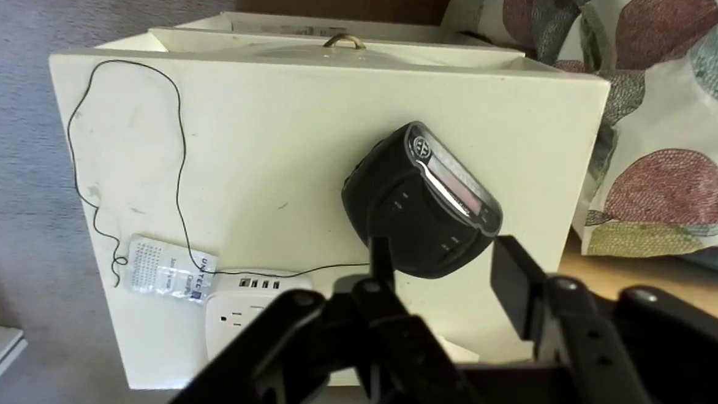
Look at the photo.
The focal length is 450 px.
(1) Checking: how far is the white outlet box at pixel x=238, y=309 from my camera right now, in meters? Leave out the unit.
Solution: 0.411
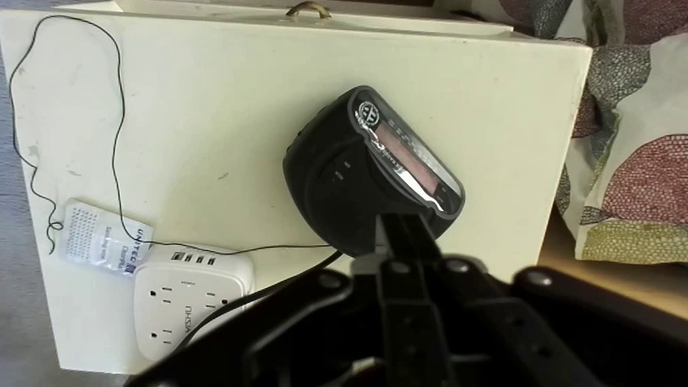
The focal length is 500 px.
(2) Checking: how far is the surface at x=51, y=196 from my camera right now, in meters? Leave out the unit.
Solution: 0.429
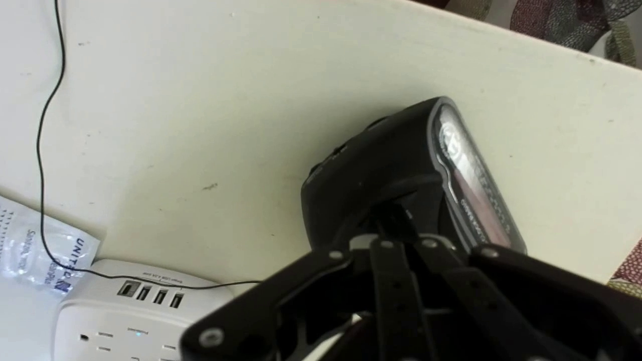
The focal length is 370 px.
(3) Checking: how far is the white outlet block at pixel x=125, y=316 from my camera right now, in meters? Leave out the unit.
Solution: 0.215
